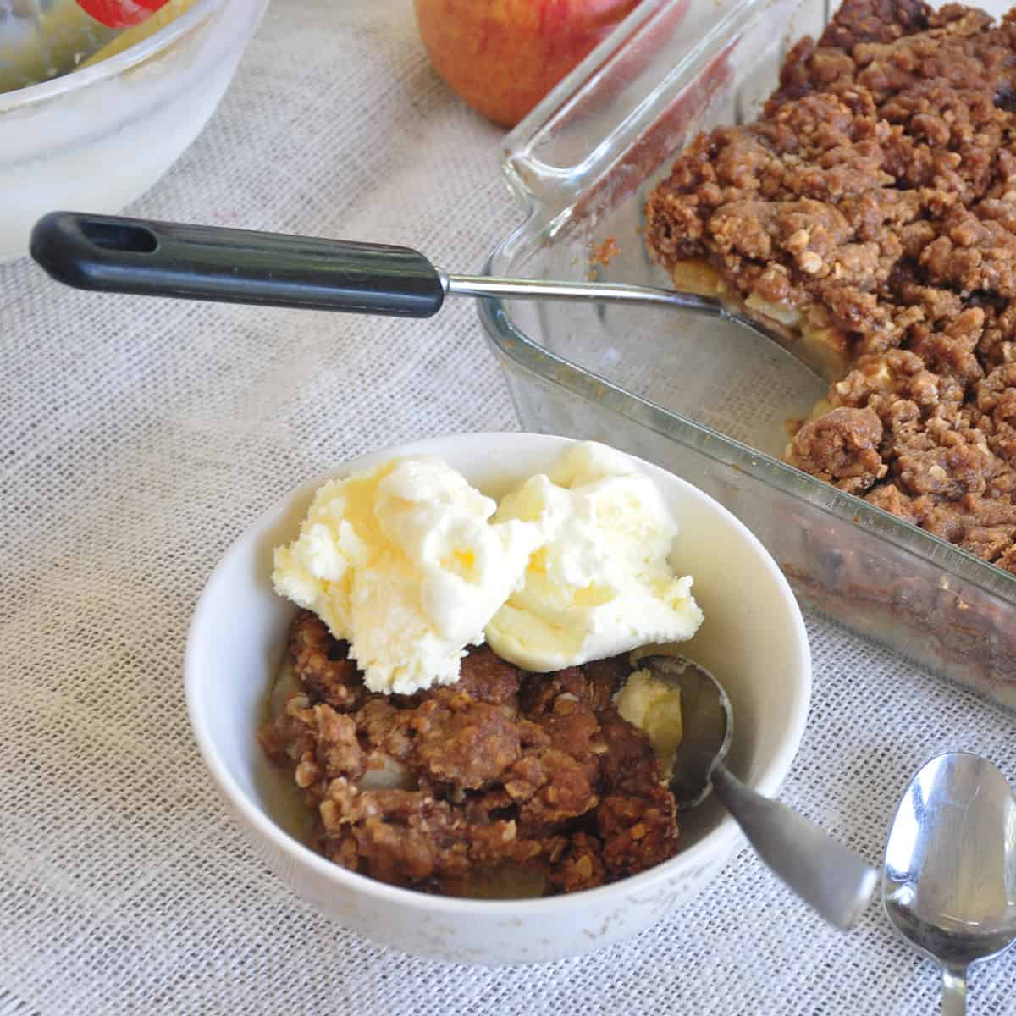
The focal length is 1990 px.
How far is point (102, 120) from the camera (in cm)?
62.1
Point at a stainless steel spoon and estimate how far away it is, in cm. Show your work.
Position in the image: (311, 273)
Edge pixels: (30, 248), (792, 334)
Span in the image = sqrt((792 - 30)^2 + (334 - 248)^2) = 767 px
True span: about 18.9 cm
Depth = focal length * true span / span in the image = 1990 * 18.9 / 767 = 49.0 cm
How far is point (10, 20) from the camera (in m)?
0.627
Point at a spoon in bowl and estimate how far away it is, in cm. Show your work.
Position in the image: (753, 811)
Edge pixels: (642, 659), (855, 920)
Span in the image = sqrt((855 - 642)^2 + (920 - 659)^2) = 337 px
True span: about 7.6 cm
Depth = focal length * true span / span in the image = 1990 * 7.6 / 337 = 44.9 cm
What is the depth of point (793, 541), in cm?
56.9
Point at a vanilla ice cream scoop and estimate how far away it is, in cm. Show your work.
Position in the image: (405, 568)
Edge pixels: (273, 578), (528, 558)
Span in the image = sqrt((528 - 273)^2 + (578 - 558)^2) = 256 px
True span: about 6.3 cm
Depth = focal length * true span / span in the image = 1990 * 6.3 / 256 = 49.0 cm
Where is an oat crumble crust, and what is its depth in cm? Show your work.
Position in the image: (472, 772)
Edge pixels: (261, 732), (672, 808)
Span in the image = sqrt((672 - 261)^2 + (808 - 732)^2) = 418 px
True span: about 10.0 cm
Depth = focal length * true span / span in the image = 1990 * 10.0 / 418 = 47.6 cm
